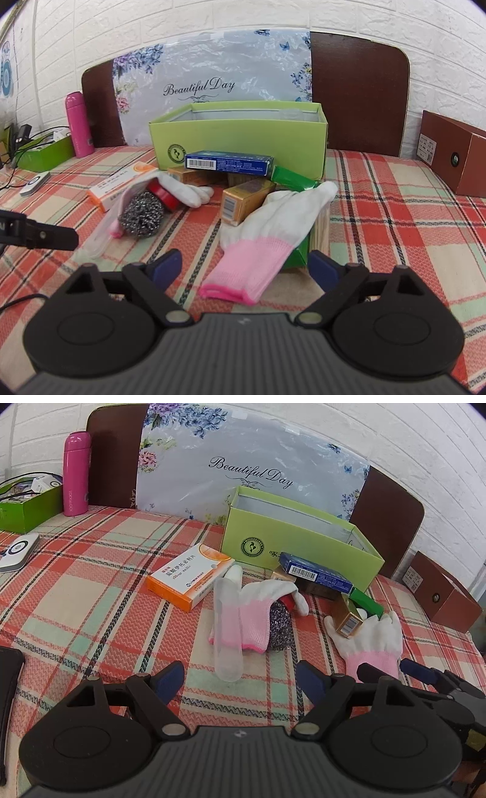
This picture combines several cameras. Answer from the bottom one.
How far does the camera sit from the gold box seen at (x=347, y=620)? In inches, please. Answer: 10.1 in
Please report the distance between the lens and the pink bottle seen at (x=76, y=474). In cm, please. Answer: 31.8 cm
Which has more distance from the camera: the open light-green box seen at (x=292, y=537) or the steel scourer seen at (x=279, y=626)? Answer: the open light-green box
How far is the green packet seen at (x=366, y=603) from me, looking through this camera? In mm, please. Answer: 308 mm
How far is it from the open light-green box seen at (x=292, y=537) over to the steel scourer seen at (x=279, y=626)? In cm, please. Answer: 16.4 cm
